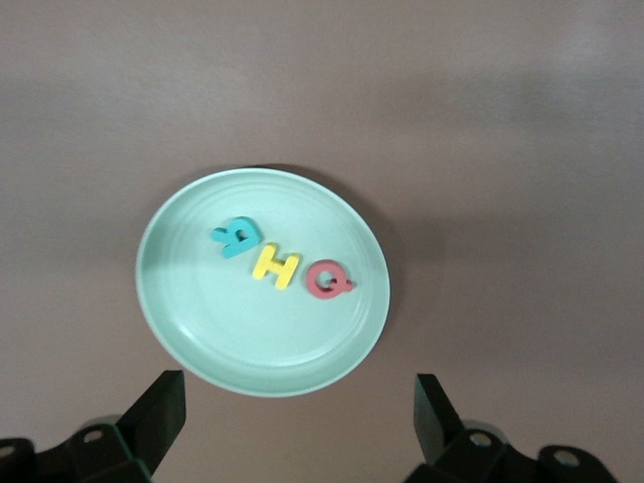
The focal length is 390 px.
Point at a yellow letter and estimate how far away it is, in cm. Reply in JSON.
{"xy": [275, 267], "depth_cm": 31.2}
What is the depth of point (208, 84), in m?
0.28
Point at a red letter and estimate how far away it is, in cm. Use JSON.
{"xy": [330, 282], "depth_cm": 32.0}
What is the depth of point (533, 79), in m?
0.27
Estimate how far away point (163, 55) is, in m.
0.27
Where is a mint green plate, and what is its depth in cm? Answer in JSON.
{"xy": [177, 332], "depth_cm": 33.4}
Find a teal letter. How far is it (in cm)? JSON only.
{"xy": [236, 238], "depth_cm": 30.7}
